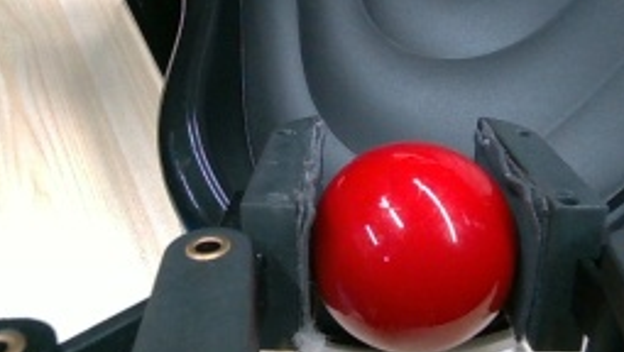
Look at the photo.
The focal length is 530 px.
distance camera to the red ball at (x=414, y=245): 8 cm
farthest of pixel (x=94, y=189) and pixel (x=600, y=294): pixel (x=94, y=189)
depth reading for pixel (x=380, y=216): 8 cm
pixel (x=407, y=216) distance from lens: 8 cm
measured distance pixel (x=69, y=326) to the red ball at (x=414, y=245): 18 cm
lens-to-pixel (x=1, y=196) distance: 25 cm
